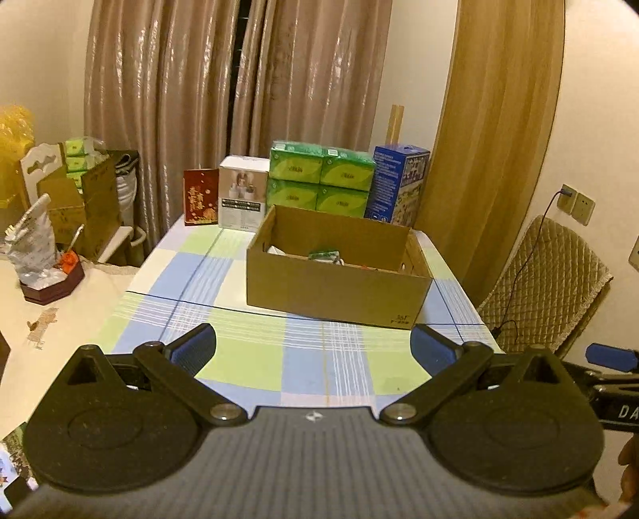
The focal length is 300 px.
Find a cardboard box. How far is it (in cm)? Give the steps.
Pixel: (382, 283)
Opposite edges: (247, 253), (430, 282)
Apparent size = sqrt((430 - 247)^2 + (282 - 253)^2) = 185 px
True size ≈ 33.5 cm
Distance = focal length * true size / apparent size = 300 * 33.5 / 185 = 54.3 cm
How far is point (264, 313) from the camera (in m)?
0.57
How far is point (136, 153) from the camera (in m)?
1.47
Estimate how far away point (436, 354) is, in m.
0.10
